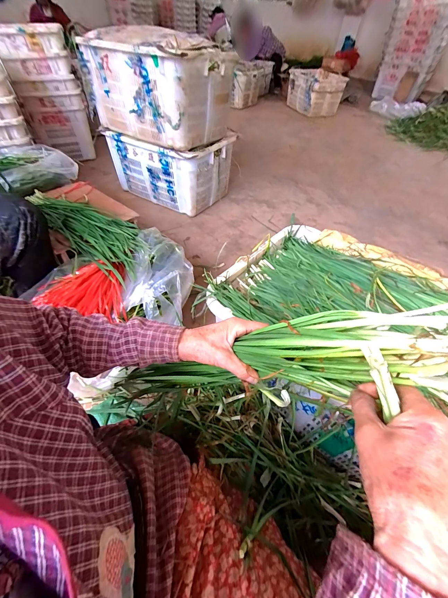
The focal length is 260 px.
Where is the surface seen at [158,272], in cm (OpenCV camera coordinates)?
(-21.3, -8.5, 84.2)

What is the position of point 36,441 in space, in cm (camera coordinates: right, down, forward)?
(-15.5, 11.8, 21.4)

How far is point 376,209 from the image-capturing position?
5.765 ft

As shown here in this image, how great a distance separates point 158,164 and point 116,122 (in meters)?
0.252

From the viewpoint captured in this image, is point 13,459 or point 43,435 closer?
point 13,459

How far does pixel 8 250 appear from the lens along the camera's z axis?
2.244ft

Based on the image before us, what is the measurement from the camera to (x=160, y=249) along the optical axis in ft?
2.896

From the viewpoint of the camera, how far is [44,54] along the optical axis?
4.212 ft

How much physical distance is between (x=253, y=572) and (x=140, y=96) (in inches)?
56.90

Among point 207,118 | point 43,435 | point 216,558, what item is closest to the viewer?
point 43,435

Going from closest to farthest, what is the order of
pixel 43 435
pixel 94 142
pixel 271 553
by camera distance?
pixel 43 435 → pixel 271 553 → pixel 94 142

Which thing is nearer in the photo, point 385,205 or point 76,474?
point 76,474

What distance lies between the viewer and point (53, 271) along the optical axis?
0.844 m

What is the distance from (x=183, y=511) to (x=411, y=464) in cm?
31.2

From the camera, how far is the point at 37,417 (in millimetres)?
217

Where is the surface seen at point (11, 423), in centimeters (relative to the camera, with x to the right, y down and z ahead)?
(-16.4, 9.7, 20.0)

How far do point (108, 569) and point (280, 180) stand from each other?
2.107 m

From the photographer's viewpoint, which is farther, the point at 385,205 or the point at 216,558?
the point at 385,205

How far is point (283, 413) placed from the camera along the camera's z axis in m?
0.748

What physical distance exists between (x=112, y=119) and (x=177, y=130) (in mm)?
367

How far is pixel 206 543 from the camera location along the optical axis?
1.128 feet

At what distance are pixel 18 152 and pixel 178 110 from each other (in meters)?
0.755

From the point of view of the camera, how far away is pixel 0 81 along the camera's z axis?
1.066m
